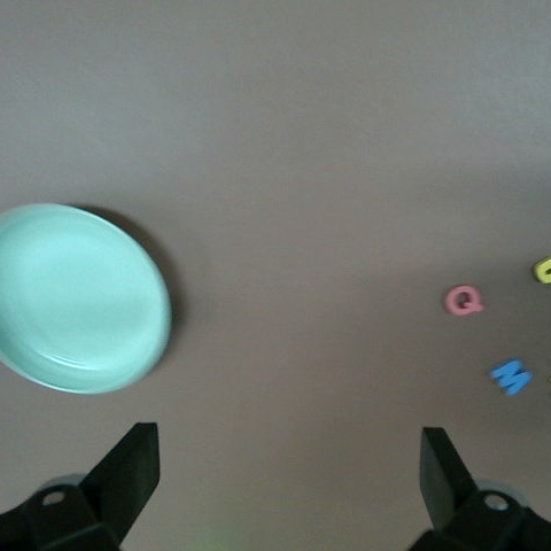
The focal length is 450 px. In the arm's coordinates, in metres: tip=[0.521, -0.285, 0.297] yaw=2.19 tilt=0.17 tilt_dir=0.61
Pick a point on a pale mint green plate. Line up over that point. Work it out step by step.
Pale mint green plate: pixel (67, 301)
Where the gripper would land: (308, 265)
Error right in the picture ≈ -0.255 m
Error up in the picture ≈ -0.032 m
Picture right, in the arm's axes = (cos(yaw), sin(yaw)) = (cos(2.19), sin(2.19)) = (-0.580, 0.814)
Picture up, in the arm's axes = (-sin(yaw), cos(yaw)) = (-0.814, -0.580)
Move = error right × picture right + error up × picture up = -0.255 × (-0.580, 0.814) + (-0.032) × (-0.814, -0.580) = (0.174, -0.189) m
Goal = tip + move = (0.521, -0.285) + (0.174, -0.189) = (0.695, -0.474) m
Distance to move = √(0.174² + (-0.189)²) = 0.257 m
Lined up before moving (within 0.02 m)? 0.257 ≥ 0.02, so no
